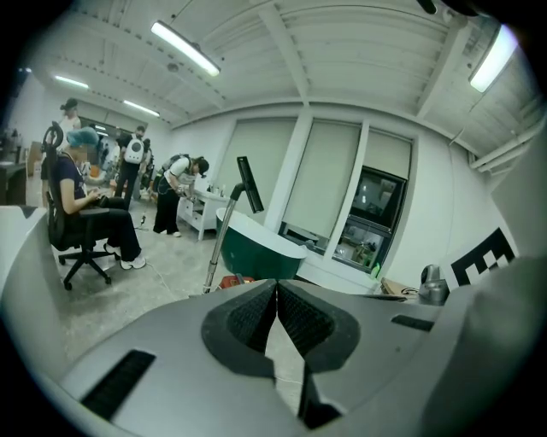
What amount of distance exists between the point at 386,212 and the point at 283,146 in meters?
1.932

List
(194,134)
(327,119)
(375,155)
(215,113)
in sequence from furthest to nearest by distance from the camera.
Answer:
1. (194,134)
2. (215,113)
3. (327,119)
4. (375,155)

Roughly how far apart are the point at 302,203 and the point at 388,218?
129.7 cm

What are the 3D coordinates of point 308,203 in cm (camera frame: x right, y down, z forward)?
(50.7, -19.6, 190.5)

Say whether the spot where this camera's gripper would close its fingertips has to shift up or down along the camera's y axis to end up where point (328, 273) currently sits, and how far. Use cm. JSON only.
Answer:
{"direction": "down", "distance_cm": 71.1}

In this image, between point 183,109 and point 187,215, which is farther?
point 183,109

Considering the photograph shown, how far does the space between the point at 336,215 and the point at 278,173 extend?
1139mm

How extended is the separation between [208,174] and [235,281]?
2.558 metres

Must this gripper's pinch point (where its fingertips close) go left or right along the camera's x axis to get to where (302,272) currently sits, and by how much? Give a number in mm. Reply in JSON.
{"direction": "right", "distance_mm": 369}

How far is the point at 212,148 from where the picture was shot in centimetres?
257.0

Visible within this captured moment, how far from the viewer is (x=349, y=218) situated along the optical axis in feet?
5.581

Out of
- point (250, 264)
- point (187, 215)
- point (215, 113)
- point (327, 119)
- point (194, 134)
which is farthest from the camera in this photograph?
point (194, 134)

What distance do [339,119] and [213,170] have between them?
2.563m

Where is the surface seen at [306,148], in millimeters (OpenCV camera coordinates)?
(503, -1097, 1922)

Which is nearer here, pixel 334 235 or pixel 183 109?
pixel 334 235

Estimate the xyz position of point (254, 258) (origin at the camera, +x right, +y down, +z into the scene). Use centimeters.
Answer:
(-22.2, 44.3, 132.1)

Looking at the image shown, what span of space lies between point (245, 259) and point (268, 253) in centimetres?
28.4

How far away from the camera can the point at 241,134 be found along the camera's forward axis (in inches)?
96.65

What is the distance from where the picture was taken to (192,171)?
64.50 inches

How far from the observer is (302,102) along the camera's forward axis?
1676 mm

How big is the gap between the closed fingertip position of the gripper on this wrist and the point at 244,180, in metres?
0.489

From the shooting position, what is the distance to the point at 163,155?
3.638 m

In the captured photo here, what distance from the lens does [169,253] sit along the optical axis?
132.9 centimetres

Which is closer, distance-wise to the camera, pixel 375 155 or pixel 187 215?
pixel 375 155

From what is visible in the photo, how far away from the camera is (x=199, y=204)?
200.1 cm

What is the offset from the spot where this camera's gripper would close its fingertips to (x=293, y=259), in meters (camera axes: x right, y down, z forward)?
(0.178, 0.382, 1.164)

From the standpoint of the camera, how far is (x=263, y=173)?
86.81 inches
